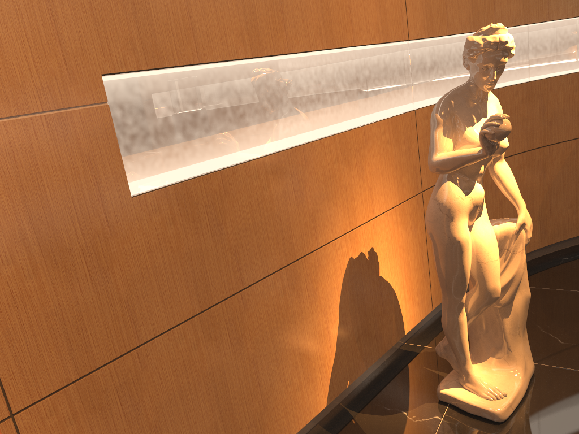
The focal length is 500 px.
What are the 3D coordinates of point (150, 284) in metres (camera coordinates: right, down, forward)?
(-0.49, 0.24, 1.78)

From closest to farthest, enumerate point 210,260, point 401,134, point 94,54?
point 94,54 → point 210,260 → point 401,134

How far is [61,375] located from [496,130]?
173 cm

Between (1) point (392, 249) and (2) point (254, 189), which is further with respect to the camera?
(1) point (392, 249)

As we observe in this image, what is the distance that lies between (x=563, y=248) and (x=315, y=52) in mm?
3117

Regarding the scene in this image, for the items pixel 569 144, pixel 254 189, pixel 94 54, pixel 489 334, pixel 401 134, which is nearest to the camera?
pixel 94 54

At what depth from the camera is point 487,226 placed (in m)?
2.41

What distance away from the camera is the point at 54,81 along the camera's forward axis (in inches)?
58.7

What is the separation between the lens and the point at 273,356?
7.45ft

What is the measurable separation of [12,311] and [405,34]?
8.06 ft

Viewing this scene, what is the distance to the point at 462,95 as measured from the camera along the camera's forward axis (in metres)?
2.22

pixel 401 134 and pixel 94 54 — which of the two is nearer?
pixel 94 54

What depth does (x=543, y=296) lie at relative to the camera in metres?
3.55

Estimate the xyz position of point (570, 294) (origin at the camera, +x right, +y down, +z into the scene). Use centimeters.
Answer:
(197, 54, 352)

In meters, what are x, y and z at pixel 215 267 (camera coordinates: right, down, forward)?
(-0.29, 0.20, 1.99)

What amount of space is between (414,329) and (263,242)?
1630 millimetres

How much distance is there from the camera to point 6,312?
1439mm

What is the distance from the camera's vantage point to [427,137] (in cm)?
317

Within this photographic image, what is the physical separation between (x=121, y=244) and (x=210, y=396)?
75 cm

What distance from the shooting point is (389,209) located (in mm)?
2912

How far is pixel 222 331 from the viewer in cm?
204

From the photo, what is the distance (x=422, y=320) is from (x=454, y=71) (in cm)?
168
